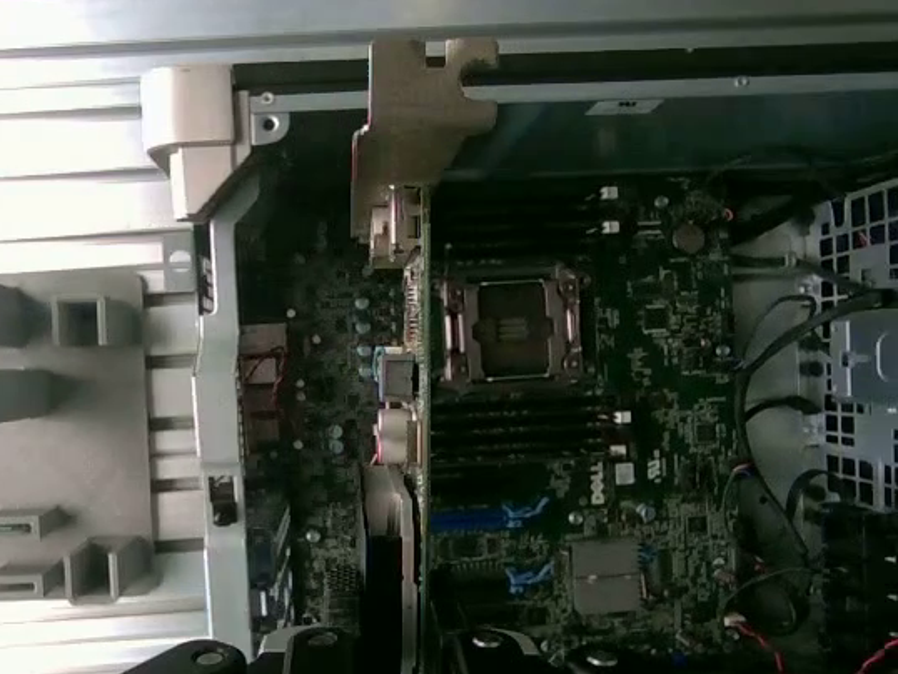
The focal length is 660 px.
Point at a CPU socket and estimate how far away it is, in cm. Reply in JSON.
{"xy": [514, 324], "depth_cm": 40.4}
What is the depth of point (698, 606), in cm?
41.8
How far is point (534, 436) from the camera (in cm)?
40.7
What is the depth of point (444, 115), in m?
0.119
